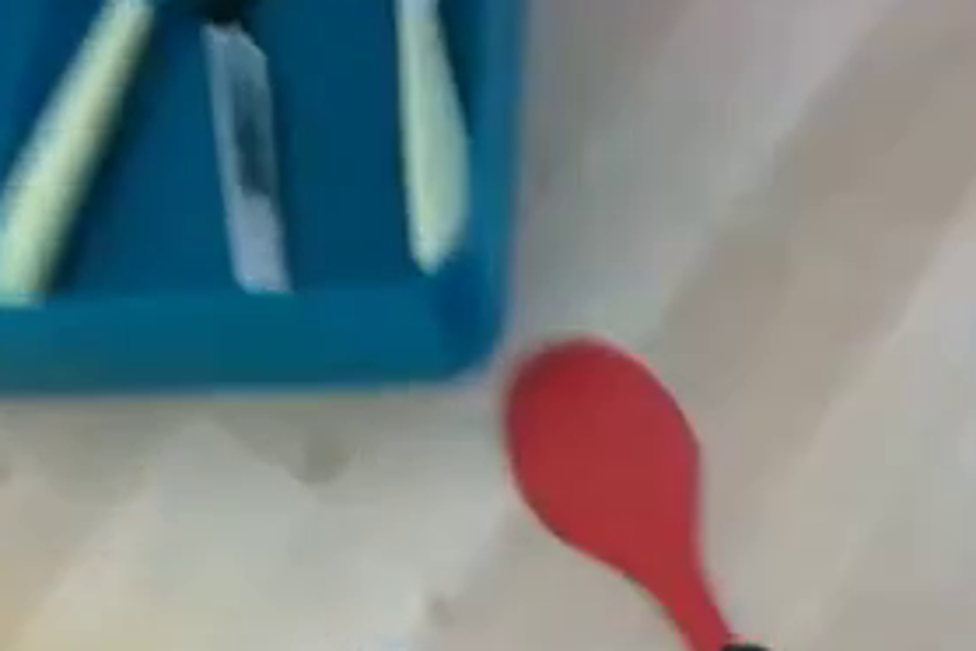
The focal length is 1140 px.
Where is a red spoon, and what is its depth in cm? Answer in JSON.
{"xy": [613, 481], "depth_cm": 26.7}
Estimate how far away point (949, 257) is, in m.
0.269
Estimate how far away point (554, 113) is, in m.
0.310
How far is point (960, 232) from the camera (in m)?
0.270
